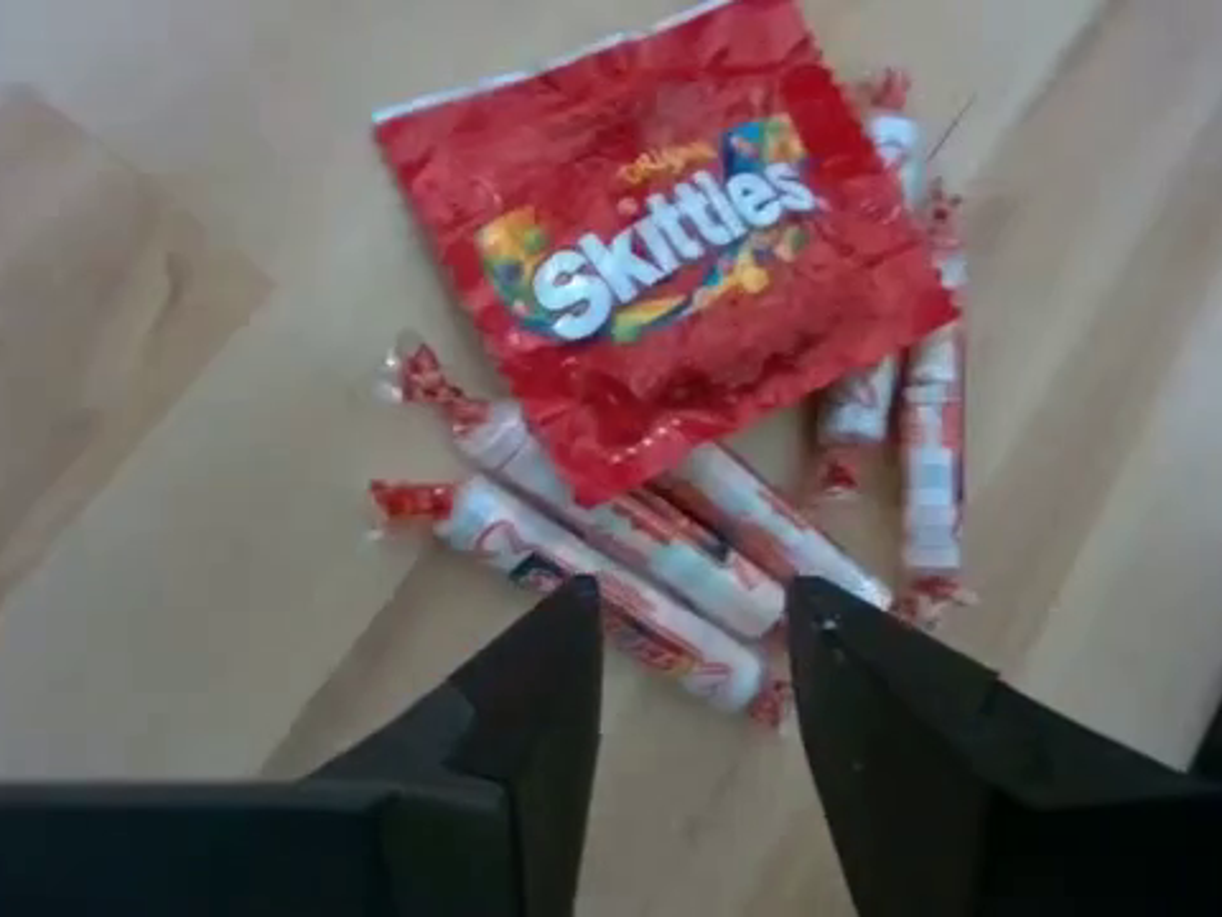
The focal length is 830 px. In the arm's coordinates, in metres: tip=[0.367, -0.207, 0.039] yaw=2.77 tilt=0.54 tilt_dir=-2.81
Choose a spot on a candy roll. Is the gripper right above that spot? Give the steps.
Candy roll: pixel (482, 520)
Spot straight below the gripper: (588, 573)
Gap right in the image ≈ -0.021 m
Gap up in the image ≈ 0.010 m
Image right, in the arm's axes = (cos(yaw), sin(yaw)) = (cos(2.77), sin(2.77)) = (-0.932, 0.363)
Image up, in the arm's axes = (-sin(yaw), cos(yaw)) = (-0.363, -0.932)
Move = gap right × image right + gap up × image up = -0.021 × (-0.932, 0.363) + 0.010 × (-0.363, -0.932) = (0.016, -0.017) m
Target = tip + move = (0.367, -0.207) + (0.016, -0.017) = (0.383, -0.224) m
Length of the move = √(0.016² + (-0.017)²) = 0.023 m
Lined up (within 0.02 m)? 0.023 ≥ 0.02, so no
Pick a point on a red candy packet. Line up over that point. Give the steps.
Red candy packet: pixel (653, 189)
Spot straight below the gripper: (588, 573)
Gap right in the image ≈ 0.007 m
Gap up in the image ≈ 0.065 m
Image right, in the arm's axes = (cos(yaw), sin(yaw)) = (cos(2.77), sin(2.77)) = (-0.932, 0.363)
Image up, in the arm's axes = (-sin(yaw), cos(yaw)) = (-0.363, -0.932)
Move = gap right × image right + gap up × image up = 0.007 × (-0.932, 0.363) + 0.065 × (-0.363, -0.932) = (-0.030, -0.058) m
Target = tip + move = (0.367, -0.207) + (-0.030, -0.058) = (0.337, -0.265) m
Length of the move = √((-0.030)² + (-0.058)²) = 0.065 m
Lined up to begin with (within 0.02 m)? 0.065 ≥ 0.02, so no
